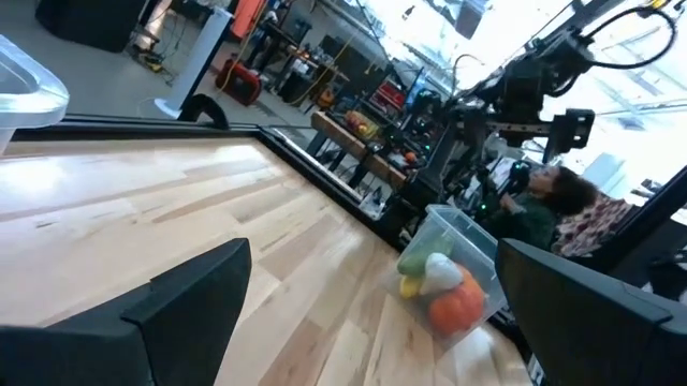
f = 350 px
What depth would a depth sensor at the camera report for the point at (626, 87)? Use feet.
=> 13 ft
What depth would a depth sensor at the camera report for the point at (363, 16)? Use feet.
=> 16 ft
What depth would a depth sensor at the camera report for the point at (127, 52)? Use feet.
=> 11 ft
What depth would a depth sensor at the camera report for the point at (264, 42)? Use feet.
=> 16 ft
